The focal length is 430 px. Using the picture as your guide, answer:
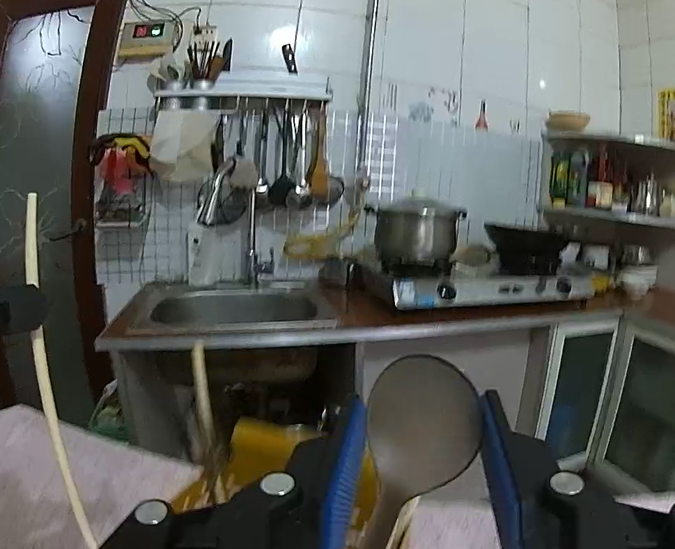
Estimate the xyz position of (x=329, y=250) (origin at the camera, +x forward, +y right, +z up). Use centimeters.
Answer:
(148.6, -2.7, 8.4)

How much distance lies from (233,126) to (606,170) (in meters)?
1.427

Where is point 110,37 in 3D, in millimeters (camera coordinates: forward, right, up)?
(1199, -848, 825)

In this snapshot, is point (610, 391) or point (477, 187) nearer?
point (610, 391)

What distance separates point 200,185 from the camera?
4.540ft

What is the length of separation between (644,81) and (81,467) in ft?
7.847

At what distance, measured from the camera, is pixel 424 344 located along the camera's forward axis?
108.4cm

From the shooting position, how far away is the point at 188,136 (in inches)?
47.31

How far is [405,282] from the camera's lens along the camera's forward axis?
106.7 cm

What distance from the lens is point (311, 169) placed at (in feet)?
4.498

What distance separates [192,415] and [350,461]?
4.958 ft

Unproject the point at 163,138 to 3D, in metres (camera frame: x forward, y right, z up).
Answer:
(1.161, -0.531, 0.398)

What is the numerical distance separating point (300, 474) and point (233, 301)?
3.946 feet

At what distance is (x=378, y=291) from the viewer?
3.890ft

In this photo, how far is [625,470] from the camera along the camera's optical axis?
3.753 feet

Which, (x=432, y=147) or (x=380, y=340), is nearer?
(x=380, y=340)

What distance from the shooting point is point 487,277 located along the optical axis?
1.140 metres

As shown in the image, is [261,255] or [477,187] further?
[477,187]

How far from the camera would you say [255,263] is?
132.6 cm

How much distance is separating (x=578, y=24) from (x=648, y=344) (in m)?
1.544

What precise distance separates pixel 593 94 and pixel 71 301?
2400 millimetres

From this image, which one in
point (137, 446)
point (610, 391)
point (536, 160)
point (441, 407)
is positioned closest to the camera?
point (441, 407)

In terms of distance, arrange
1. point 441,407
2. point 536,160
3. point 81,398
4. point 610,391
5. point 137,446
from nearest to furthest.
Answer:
point 441,407 < point 137,446 < point 610,391 < point 81,398 < point 536,160
